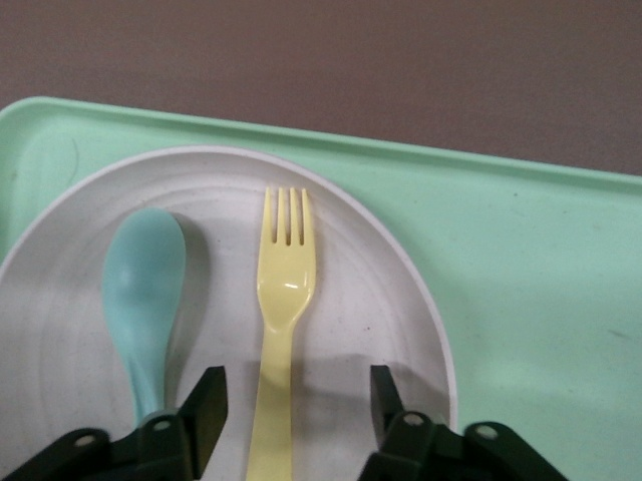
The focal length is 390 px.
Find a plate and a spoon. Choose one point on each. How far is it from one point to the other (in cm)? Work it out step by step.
Plate: at (371, 315), depth ≈ 16.5 cm
Spoon: at (143, 270), depth ≈ 16.0 cm
Offset across the image ≈ 9.7 cm
Depth offset = 16.5 - 16.0 = 0.5 cm
Distance = √(offset across the image² + depth offset²) = √(9.7² + 0.5²) = 9.7 cm
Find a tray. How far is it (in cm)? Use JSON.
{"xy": [525, 250], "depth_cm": 16.0}
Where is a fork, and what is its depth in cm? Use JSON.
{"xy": [286, 276], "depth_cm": 16.2}
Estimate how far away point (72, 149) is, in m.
0.18
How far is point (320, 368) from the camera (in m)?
0.17
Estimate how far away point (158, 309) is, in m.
0.16
